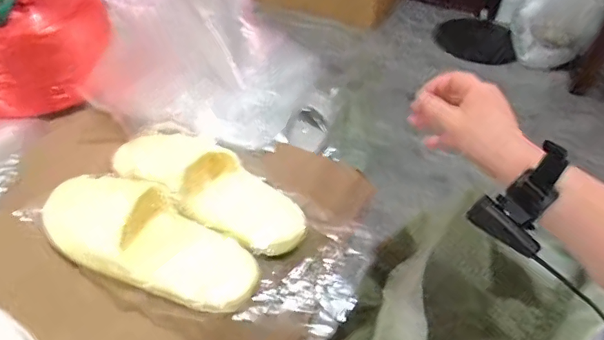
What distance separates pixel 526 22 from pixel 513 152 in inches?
66.11

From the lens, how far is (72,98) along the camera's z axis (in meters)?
0.726

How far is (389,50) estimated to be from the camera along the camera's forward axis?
187.7cm

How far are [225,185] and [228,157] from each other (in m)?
0.035

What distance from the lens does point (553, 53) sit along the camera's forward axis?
182.1 centimetres

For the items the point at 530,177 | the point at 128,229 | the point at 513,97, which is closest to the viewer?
the point at 530,177

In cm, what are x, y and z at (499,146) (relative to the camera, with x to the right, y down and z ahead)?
(18.1, -2.2, 46.1)

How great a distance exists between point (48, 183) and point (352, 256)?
17.23 inches

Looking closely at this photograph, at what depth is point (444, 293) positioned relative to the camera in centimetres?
74.7

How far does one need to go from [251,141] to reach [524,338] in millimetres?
483

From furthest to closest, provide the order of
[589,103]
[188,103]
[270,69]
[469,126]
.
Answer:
[589,103] > [270,69] > [188,103] > [469,126]

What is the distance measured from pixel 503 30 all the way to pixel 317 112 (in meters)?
1.150

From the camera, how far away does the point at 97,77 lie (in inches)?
28.67

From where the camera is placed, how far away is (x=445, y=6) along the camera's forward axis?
205.8cm

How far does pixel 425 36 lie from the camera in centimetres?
207.7

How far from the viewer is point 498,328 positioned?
0.740 meters

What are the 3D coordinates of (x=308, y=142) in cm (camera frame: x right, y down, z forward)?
(1.5, -6.6, 120.8)

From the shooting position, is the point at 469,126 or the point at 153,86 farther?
the point at 153,86

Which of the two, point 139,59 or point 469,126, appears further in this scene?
point 139,59

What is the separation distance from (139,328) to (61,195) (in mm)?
190

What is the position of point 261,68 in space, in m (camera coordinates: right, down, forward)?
(-0.063, -0.155, 0.768)

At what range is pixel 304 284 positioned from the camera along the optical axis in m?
0.552

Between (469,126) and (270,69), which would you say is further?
(270,69)
